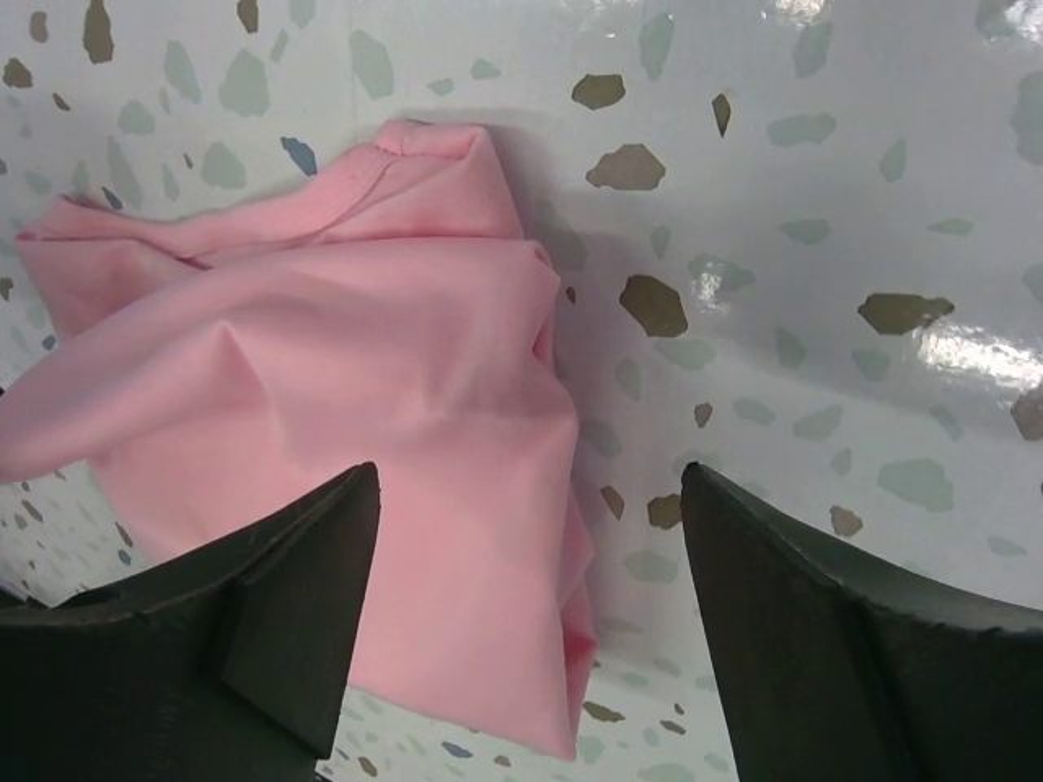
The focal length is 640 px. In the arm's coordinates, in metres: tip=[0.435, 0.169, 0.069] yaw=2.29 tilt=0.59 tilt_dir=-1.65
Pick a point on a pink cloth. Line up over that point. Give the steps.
Pink cloth: pixel (255, 349)
Spot straight below the gripper: (572, 425)
Gap right in the image ≈ -0.096 m
Gap up in the image ≈ 0.011 m
Image right, in the arm's axes = (cos(yaw), sin(yaw)) = (cos(2.29), sin(2.29)) = (-0.659, 0.752)
Image up, in the arm's axes = (-sin(yaw), cos(yaw)) = (-0.752, -0.659)
Move = gap right × image right + gap up × image up = -0.096 × (-0.659, 0.752) + 0.011 × (-0.752, -0.659) = (0.055, -0.079) m
Goal = tip + move = (0.435, 0.169) + (0.055, -0.079) = (0.490, 0.090) m
Distance to move = √(0.055² + (-0.079)²) = 0.096 m
Lined up before the move (within 0.02 m)? 0.096 ≥ 0.02, so no
